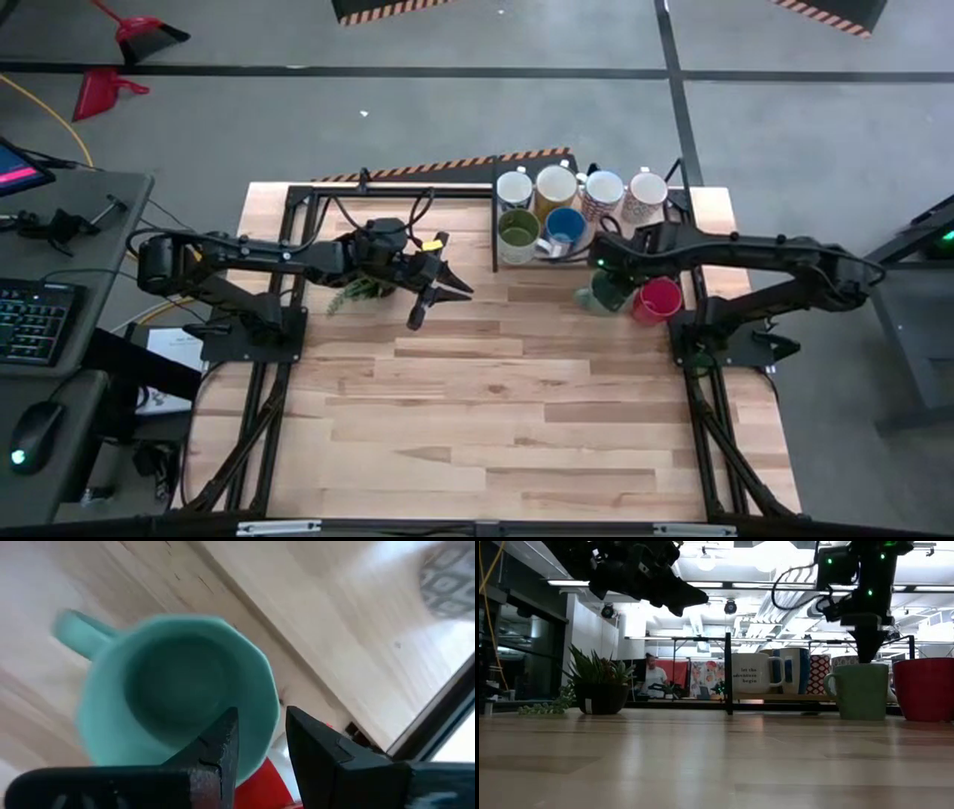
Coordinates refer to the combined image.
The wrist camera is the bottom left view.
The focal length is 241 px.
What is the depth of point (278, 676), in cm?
21.9
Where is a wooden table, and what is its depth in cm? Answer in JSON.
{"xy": [243, 609], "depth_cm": 20.4}
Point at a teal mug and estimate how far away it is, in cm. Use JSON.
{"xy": [174, 696], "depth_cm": 16.9}
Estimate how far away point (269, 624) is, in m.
0.169
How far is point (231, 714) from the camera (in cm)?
9.4
